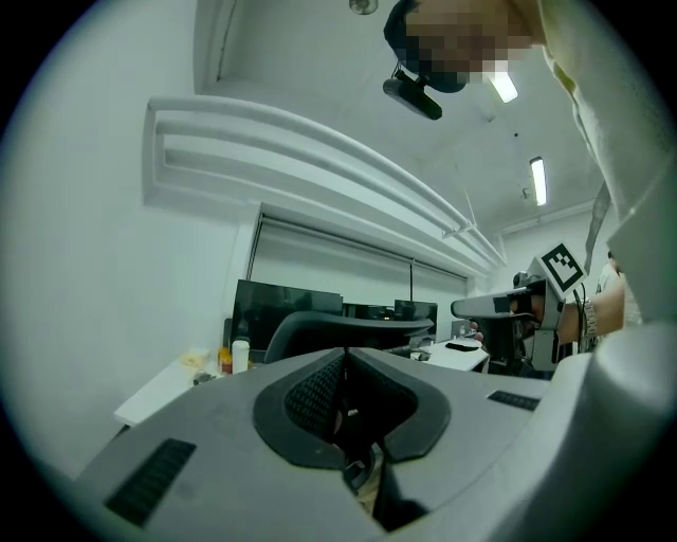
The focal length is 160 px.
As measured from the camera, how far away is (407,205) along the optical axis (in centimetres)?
127.2

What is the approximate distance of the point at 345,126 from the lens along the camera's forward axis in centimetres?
143.1

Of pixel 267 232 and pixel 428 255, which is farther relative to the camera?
pixel 428 255

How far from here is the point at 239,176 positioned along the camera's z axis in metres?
0.959

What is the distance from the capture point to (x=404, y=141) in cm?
173.0

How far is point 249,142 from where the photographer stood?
731mm

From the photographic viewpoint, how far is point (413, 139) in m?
1.681

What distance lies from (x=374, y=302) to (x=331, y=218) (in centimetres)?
93.0

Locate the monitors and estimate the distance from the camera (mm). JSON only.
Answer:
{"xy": [285, 308], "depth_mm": 838}

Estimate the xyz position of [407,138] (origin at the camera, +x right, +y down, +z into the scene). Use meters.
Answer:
(0.892, -1.772, 1.678)

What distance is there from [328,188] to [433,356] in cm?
163.3

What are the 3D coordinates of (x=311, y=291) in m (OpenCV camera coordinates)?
(-0.173, 0.124, 0.926)

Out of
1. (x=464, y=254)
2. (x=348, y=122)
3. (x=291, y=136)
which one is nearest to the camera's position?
(x=291, y=136)

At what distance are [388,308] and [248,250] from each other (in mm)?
1305

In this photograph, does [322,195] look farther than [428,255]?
No

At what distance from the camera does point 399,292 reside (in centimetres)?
178.8

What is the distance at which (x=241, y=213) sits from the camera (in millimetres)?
962

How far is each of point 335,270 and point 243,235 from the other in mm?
814
